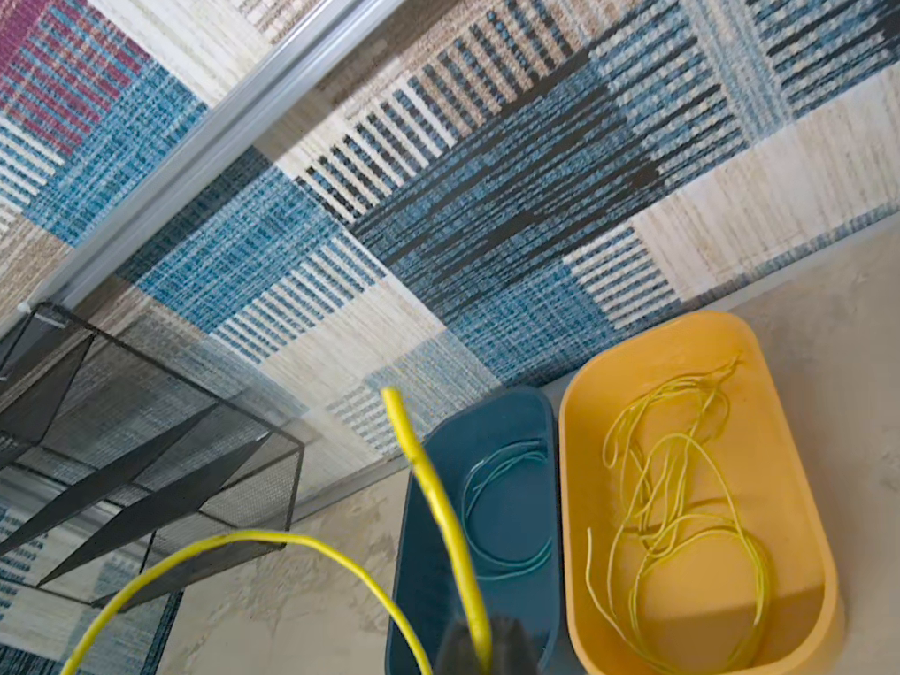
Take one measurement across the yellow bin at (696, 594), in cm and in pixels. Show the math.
True span: about 17.3 cm
Opposite edges: (564, 555), (805, 477)
Span in pixels = sqrt((805 - 564)^2 + (555 - 477)^2) = 253 px
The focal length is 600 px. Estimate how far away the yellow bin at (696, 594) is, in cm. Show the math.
Depth = focal length * true span / span in pixels = 600 * 17.3 / 253 = 41.0 cm
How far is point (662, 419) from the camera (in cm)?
50.9
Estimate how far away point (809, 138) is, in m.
0.472
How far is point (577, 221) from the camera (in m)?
0.534
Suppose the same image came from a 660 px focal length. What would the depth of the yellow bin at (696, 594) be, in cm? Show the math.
Depth = focal length * true span / span in pixels = 660 * 17.3 / 253 = 45.1 cm
